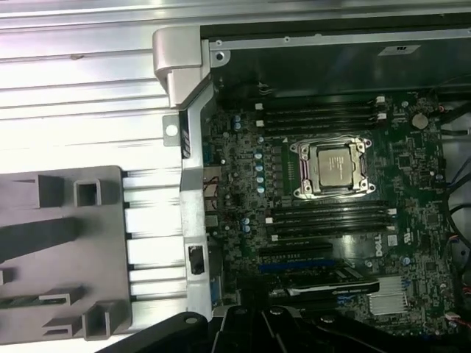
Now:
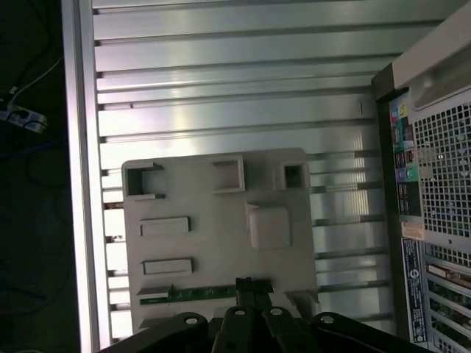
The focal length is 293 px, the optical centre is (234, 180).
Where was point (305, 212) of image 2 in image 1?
[117, 226]
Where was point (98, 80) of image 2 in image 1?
out of view
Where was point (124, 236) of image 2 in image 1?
out of view
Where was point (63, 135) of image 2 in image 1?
hidden
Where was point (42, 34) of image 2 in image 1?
out of view
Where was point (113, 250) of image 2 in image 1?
out of view
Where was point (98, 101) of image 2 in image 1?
out of view
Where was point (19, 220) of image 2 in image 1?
out of view
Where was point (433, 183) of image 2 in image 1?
hidden
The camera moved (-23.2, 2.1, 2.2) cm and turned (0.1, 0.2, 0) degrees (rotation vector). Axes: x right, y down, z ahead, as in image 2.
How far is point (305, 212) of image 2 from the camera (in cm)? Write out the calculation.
Match in image 1: (117, 226)
Lens distortion: small
Without the rotation = (117, 226) rotated by (-0.1, -0.2, 0) degrees = (116, 227)
Disparity in x = 116 - 305 = -189 px
Pixels from centre = 116 - 234 = -118 px
Depth = (focal length * move right - pixels from centre * move ahead) / disparity = (293 * (-23.2) - (-118) * 2.2) / (-189) = (-6797.6 - (-259.6)) / (-189) = -6538 / (-189) = 34.6 cm
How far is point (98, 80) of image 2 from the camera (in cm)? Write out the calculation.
Match in image 1: out of view, so can't triangulate
Estimated depth ~ 35.0 cm
